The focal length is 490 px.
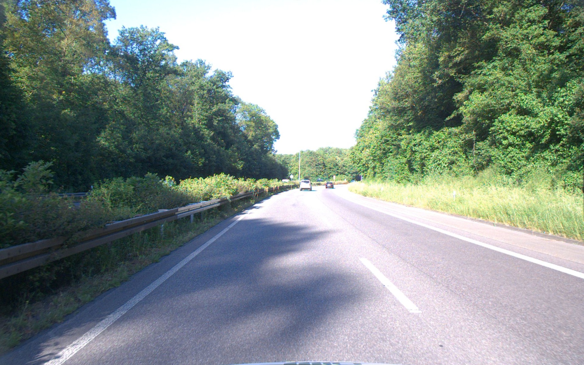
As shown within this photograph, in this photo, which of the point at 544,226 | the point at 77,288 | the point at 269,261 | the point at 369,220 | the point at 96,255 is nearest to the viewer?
the point at 77,288

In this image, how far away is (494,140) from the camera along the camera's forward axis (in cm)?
2933

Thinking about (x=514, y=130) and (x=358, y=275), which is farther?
(x=514, y=130)

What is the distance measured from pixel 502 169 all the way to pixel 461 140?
7168 mm

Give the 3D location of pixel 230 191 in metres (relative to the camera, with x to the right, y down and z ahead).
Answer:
(-3.32, 0.56, 24.45)

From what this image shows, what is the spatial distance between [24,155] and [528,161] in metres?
31.8

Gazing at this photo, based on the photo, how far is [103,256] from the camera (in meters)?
8.11

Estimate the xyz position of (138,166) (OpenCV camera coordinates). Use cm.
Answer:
(-1959, -157, 6087)

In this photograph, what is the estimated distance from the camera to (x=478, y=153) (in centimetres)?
3331

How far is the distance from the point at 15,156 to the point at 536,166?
31.9 m

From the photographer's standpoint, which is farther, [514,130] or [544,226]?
[514,130]

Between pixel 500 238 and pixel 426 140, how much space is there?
32026mm

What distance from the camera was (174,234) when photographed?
42.5 ft

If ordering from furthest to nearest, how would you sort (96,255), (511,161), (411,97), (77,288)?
1. (411,97)
2. (511,161)
3. (96,255)
4. (77,288)

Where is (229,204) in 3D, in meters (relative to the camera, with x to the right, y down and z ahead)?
(-3.19, 1.12, 23.11)

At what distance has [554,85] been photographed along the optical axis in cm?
2238

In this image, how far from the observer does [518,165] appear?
26.2 m

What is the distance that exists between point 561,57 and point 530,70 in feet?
5.20

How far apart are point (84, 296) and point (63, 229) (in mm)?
884

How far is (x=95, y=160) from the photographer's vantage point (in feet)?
163

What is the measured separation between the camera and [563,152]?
22.2 meters

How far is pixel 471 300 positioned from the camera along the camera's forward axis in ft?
21.5

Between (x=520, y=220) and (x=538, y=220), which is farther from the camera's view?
(x=520, y=220)
